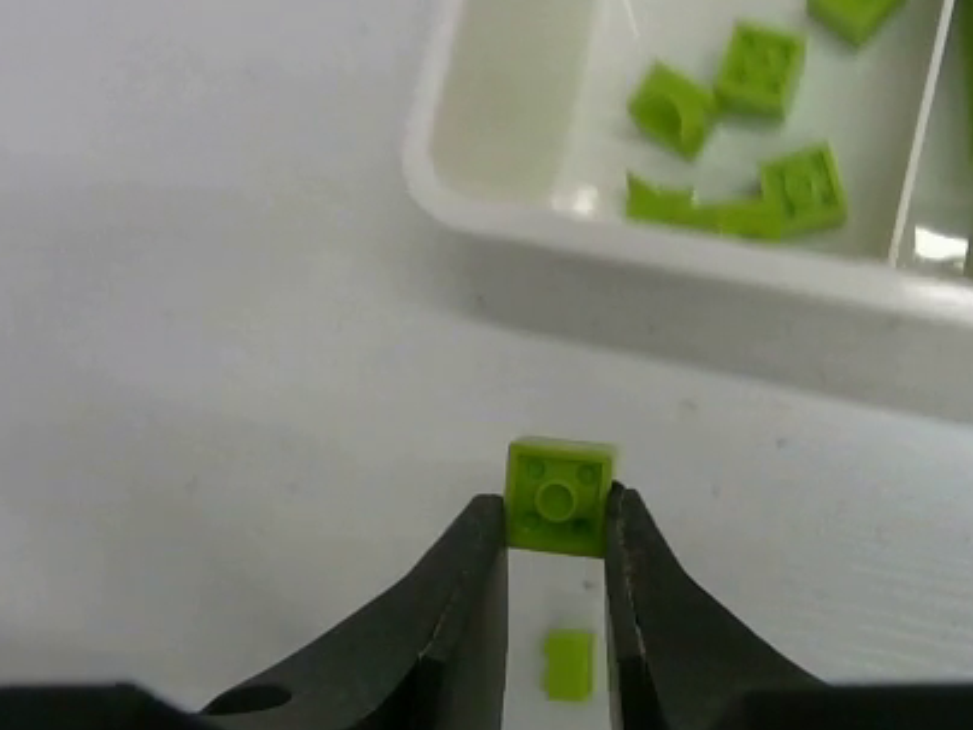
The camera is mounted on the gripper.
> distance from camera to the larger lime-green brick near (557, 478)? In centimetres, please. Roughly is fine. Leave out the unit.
14
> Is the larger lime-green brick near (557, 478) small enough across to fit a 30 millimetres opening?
yes
